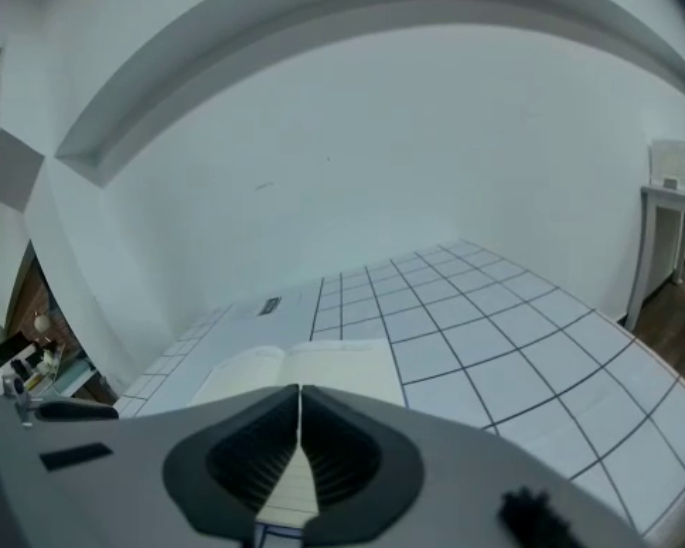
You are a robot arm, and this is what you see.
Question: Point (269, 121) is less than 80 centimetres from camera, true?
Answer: yes

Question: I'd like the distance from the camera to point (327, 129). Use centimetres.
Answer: 45.2 centimetres

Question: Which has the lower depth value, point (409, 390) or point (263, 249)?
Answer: point (409, 390)

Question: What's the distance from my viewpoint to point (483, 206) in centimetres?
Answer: 52.3 centimetres

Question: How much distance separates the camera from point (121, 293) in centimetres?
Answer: 47.2 centimetres

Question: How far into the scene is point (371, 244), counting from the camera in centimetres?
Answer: 55.3 centimetres

